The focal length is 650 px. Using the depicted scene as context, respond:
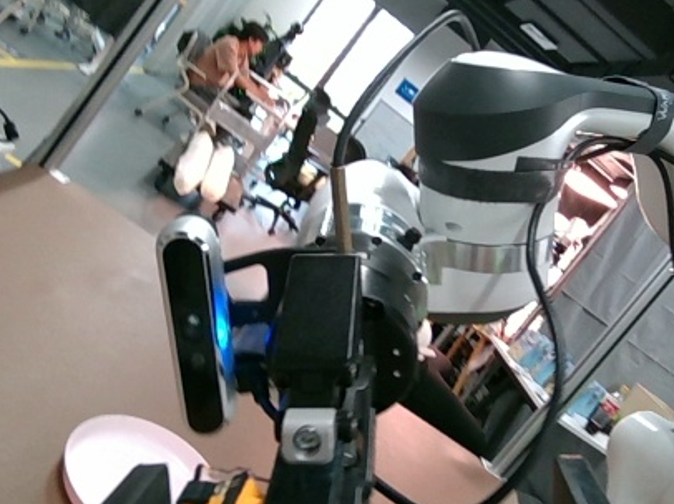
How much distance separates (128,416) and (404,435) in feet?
2.297

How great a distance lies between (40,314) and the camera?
89.4 centimetres

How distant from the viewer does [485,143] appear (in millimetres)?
416

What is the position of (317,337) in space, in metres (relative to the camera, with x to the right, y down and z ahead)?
(-0.007, 0.035, 0.272)

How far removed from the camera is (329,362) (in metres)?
0.264

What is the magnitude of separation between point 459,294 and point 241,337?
0.195 metres

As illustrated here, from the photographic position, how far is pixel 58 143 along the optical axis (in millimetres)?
1279

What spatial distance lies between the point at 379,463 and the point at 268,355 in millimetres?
951

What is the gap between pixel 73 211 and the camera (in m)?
1.244

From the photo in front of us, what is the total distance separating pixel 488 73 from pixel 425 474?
3.243ft

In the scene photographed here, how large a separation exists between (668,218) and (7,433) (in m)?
0.681

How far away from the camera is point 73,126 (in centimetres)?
127.3

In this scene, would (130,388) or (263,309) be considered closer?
(263,309)

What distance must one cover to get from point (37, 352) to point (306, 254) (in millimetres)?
621

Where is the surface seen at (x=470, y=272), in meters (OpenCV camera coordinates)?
(0.097, 0.015, 0.457)

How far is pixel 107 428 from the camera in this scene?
76.2 centimetres

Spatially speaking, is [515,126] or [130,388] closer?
[515,126]

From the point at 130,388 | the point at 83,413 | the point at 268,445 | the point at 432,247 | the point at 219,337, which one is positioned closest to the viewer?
the point at 219,337

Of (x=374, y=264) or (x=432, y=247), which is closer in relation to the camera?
(x=374, y=264)

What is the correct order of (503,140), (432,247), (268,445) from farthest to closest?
(268,445), (432,247), (503,140)

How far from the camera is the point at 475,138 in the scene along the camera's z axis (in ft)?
1.368

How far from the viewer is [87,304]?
990 millimetres

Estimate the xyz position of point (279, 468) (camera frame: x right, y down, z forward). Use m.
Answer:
(-0.020, 0.080, 0.243)
